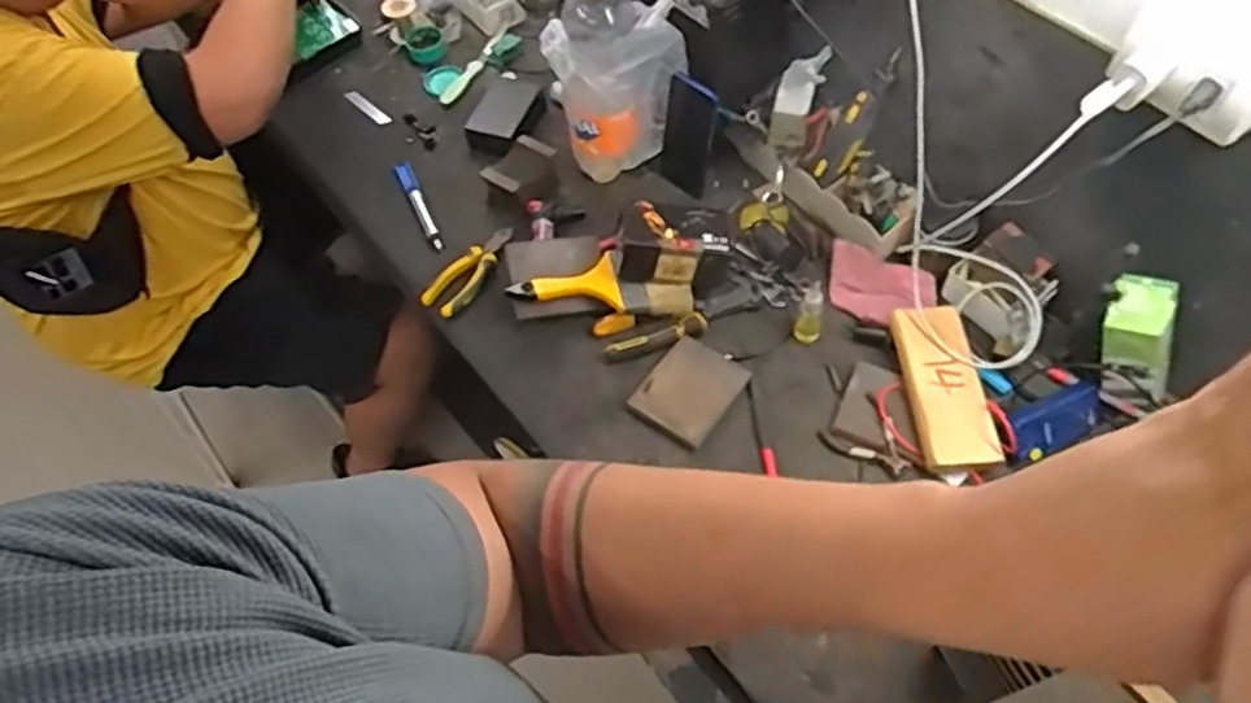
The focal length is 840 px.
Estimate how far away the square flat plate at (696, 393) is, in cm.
99.4
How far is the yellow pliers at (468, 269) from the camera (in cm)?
110.9
